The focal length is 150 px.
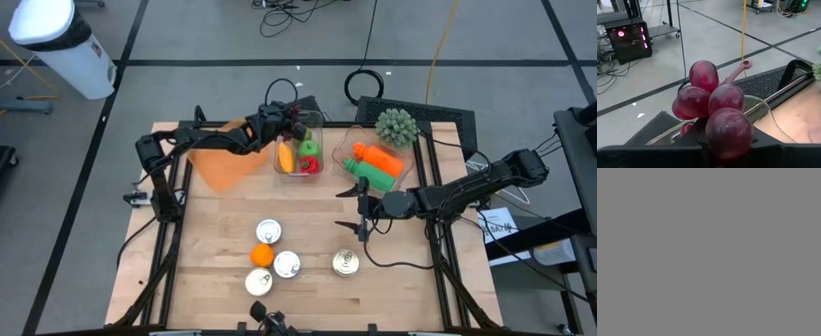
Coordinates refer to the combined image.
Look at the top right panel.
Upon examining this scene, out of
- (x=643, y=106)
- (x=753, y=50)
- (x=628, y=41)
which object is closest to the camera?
(x=643, y=106)

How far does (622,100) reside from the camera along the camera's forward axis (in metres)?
1.503

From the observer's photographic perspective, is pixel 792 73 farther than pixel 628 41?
No

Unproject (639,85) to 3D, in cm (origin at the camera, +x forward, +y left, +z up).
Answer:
(169.2, 80.0, -1.9)

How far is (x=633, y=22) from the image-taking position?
75.08 inches

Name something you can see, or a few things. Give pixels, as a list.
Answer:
- stem [738,72]

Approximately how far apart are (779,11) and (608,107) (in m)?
4.283

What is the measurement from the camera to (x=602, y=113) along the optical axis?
4.520ft

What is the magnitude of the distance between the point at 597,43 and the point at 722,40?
2.044 m

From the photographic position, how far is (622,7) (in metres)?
2.126

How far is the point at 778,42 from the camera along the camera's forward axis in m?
2.597

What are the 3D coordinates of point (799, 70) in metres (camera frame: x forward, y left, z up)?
(0.409, -0.240, 0.036)

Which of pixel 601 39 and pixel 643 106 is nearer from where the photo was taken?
pixel 643 106

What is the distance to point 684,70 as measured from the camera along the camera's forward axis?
76.63 inches

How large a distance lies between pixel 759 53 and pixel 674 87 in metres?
1.388

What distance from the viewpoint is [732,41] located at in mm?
2615

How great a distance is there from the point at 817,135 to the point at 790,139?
53 mm

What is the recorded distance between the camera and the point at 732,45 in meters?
2.505
